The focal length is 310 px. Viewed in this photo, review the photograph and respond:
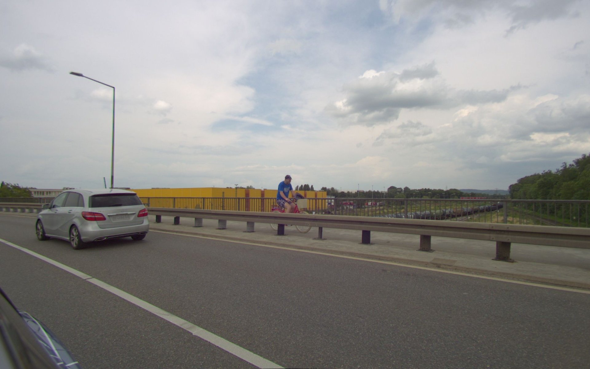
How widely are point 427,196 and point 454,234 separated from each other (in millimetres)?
3288

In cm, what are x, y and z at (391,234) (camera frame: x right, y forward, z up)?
(273, 830, -134)

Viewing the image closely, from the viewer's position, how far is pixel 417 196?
9.09 m

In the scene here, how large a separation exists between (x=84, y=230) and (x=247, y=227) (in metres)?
4.24

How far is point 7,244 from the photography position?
8.91 meters

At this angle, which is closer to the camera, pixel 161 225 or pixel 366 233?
pixel 161 225

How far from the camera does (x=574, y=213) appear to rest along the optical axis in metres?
6.82

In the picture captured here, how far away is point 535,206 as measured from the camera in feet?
23.8

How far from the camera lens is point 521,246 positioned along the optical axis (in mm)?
6350

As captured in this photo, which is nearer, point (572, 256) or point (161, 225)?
point (572, 256)

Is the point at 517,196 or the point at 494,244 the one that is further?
the point at 517,196

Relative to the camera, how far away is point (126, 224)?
7323 millimetres

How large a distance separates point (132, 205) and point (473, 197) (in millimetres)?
8695

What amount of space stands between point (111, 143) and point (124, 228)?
16603 millimetres

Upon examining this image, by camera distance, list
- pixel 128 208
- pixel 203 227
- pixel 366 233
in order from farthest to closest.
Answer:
pixel 203 227, pixel 366 233, pixel 128 208

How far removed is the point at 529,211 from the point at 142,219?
9.39 metres

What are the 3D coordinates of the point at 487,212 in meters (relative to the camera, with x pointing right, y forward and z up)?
(5.09, 7.93, -0.74)

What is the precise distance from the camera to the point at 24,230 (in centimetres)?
1193

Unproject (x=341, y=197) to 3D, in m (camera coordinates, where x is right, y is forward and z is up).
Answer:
(1.77, 10.60, -0.46)

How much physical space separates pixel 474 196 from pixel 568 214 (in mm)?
1898

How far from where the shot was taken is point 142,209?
760cm

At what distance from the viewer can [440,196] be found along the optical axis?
28.1 ft

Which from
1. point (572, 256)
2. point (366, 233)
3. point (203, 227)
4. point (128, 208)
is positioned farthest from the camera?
point (203, 227)
